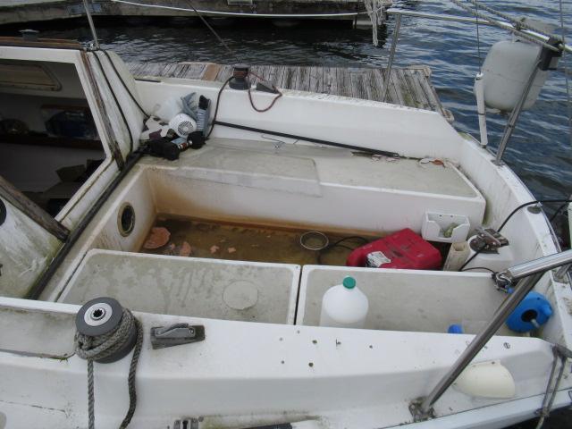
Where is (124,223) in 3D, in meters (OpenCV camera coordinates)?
(-1.15, 0.07, 2.68)

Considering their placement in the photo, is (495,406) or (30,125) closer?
(495,406)

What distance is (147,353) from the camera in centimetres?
145

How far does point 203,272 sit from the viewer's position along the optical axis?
217 cm

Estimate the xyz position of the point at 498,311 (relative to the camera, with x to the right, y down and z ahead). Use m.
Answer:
(0.60, 0.27, 1.07)

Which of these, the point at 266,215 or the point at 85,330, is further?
the point at 266,215

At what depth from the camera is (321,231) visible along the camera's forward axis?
3.09 m

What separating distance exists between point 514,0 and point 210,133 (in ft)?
41.8

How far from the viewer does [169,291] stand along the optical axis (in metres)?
2.07

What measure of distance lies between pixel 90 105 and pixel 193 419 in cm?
218

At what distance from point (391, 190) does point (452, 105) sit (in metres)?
5.02

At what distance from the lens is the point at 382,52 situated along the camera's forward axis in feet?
33.9

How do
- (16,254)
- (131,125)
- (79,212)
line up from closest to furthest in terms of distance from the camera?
1. (16,254)
2. (79,212)
3. (131,125)

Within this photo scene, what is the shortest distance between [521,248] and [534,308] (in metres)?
0.62

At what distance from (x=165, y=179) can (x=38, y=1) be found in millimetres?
12181

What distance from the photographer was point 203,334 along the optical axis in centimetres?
149

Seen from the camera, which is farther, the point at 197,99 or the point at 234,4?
the point at 234,4

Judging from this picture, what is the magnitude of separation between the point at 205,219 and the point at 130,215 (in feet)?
2.04

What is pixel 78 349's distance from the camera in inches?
52.3

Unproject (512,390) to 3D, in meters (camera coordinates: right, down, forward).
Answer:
(0.85, 0.66, 1.42)

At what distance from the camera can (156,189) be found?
10.0 ft

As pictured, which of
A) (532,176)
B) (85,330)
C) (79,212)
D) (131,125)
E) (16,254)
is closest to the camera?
(85,330)

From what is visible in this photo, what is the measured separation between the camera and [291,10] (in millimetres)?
10953
